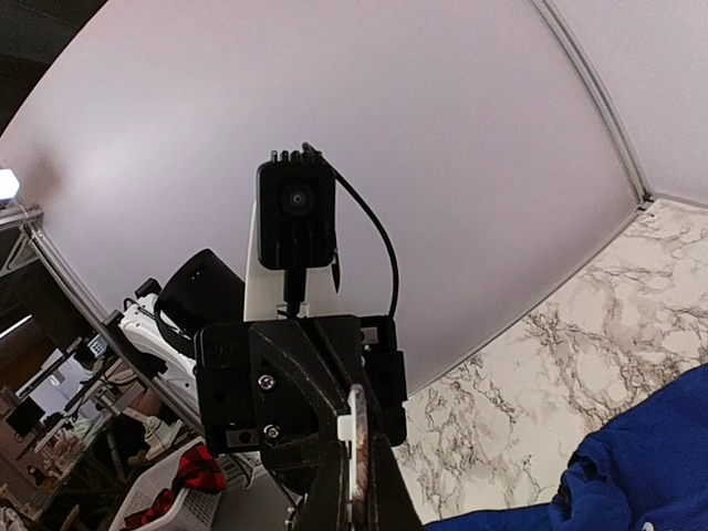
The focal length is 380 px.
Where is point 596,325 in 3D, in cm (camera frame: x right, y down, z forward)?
(36.2, 9.0, 46.1)

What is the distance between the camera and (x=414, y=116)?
585 millimetres

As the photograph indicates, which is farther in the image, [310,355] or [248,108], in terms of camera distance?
[248,108]

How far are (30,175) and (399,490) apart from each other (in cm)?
85.8

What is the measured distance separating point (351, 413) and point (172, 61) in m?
0.661

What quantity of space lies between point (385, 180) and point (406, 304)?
0.717 feet

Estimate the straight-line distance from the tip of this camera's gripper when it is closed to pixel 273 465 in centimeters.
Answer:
6.6

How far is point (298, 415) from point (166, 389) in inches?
26.20

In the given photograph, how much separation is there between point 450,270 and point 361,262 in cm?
15.9

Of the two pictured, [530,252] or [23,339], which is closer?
[530,252]

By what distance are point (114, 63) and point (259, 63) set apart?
279mm

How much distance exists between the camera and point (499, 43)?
553 mm

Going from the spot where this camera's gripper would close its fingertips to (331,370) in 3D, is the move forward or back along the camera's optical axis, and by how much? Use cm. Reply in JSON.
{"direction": "forward", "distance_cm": 2.9}

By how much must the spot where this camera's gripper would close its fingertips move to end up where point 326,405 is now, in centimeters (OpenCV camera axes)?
(-0.6, -1.1, 1.1)

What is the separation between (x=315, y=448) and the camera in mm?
113

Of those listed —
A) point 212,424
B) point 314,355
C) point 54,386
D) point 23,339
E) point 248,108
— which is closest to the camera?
point 314,355

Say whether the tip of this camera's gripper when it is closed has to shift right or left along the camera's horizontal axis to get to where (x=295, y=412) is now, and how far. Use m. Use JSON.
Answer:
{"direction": "left", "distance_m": 0.021}

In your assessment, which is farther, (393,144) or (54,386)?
(54,386)

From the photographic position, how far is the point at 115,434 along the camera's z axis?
2.916m

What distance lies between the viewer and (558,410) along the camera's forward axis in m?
0.401

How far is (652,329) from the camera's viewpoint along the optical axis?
0.378 metres

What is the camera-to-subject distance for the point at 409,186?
0.614m

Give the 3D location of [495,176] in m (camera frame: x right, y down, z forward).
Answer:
(0.259, -0.149, 0.613)

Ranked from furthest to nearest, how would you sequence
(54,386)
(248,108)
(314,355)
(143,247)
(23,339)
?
(23,339)
(54,386)
(143,247)
(248,108)
(314,355)

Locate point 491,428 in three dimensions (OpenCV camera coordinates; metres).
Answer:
(0.198, 0.223, 0.455)

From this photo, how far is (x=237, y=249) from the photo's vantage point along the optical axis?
2.073 ft

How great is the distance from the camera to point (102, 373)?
746mm
